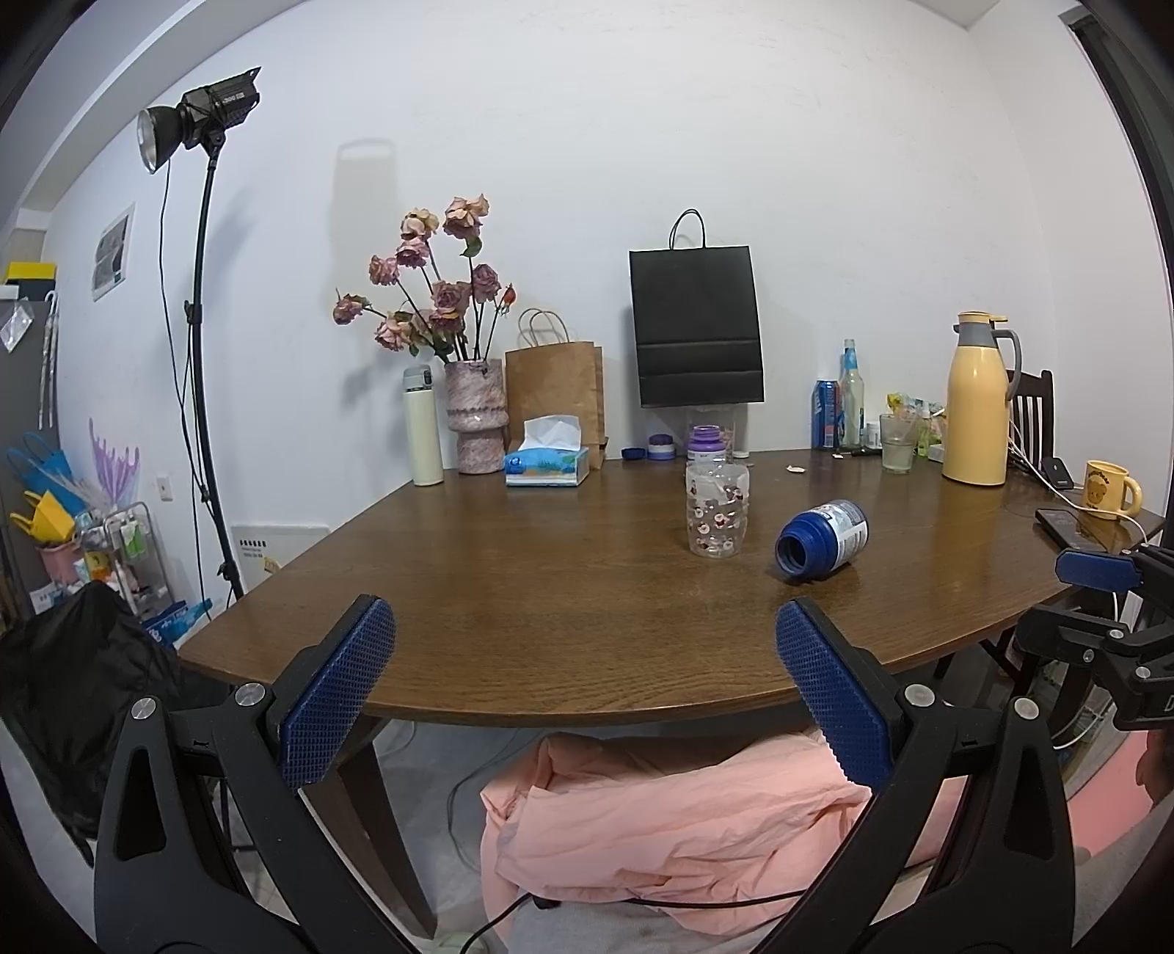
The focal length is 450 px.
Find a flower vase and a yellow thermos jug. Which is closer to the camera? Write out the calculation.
Flower vase: pixel (478, 415), depth: about 91.4 cm
Yellow thermos jug: pixel (968, 452), depth: about 59.3 cm
Comparison: 59.3 < 91.4
Closer: yellow thermos jug
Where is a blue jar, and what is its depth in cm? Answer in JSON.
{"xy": [825, 534], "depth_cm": 36.5}
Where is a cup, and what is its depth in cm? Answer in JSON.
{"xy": [899, 432], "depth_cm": 71.5}
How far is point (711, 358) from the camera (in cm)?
86.6
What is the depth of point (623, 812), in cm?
22.8
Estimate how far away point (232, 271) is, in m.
0.956
